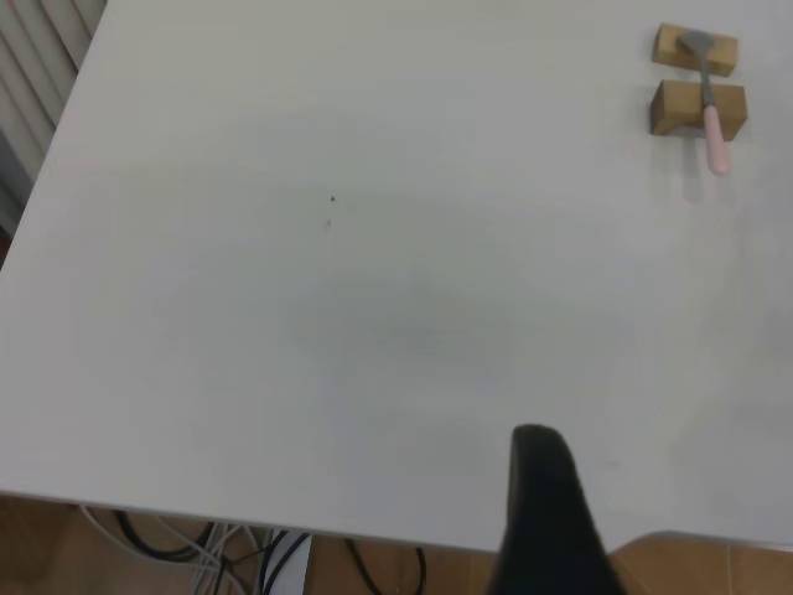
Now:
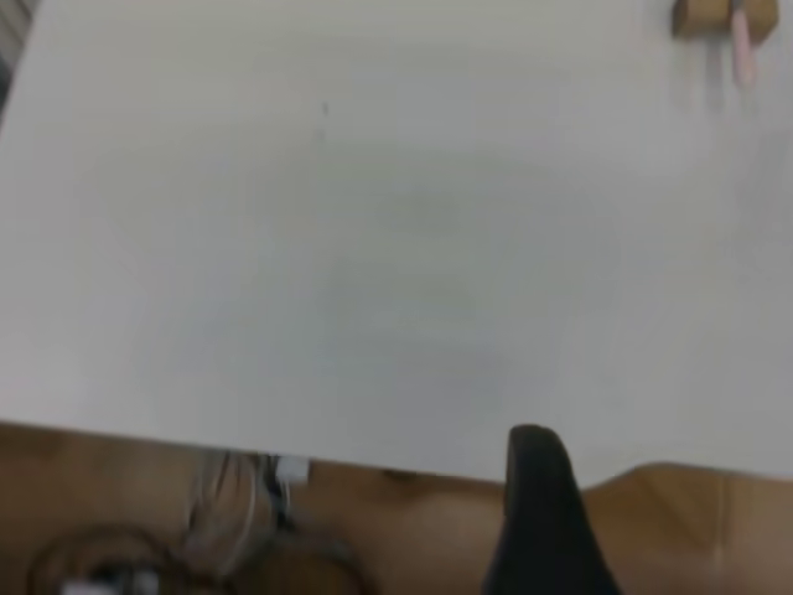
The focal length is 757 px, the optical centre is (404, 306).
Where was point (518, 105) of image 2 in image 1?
[511, 196]
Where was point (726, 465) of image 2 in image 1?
[732, 533]
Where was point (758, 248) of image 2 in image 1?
[746, 322]
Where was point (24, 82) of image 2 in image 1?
[51, 180]
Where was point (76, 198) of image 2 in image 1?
[95, 284]
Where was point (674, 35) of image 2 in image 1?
[651, 131]
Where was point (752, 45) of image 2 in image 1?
[725, 138]
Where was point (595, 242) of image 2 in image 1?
[589, 317]
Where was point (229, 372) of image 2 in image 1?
[237, 446]
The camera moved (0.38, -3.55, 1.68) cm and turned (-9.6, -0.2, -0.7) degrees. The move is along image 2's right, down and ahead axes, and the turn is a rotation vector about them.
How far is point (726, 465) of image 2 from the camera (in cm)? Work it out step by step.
Same point in image 1: (732, 533)
Lens distortion: small
Without the rotation = (732, 533) rotated by (9.6, 0.2, 0.7) degrees = (722, 404)
Parallax in y = 404 - 465 = -61 px
Pixels from centre = 404 - 306 = 98 px
Depth = (focal length × move down - pixels from centre × move ahead) / parallax = (757 × (-3.55) - 98 × 1.68) / (-61) = (-2687.35 - 164.64) / (-61) = -2851.99 / (-61) = 46.8 cm
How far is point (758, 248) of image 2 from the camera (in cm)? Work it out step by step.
Same point in image 1: (746, 322)
Lens distortion: small
Without the rotation = (746, 322) rotated by (9.6, 0.2, 0.7) degrees = (753, 199)
Parallax in y = 199 - 248 = -49 px
Pixels from centre = 199 - 306 = -107 px
Depth = (focal length × move down - pixels from centre × move ahead) / parallax = (757 × (-3.55) - (-107) × 1.68) / (-49) = (-2687.35 - (-179.76)) / (-49) = -2507.59 / (-49) = 51.2 cm
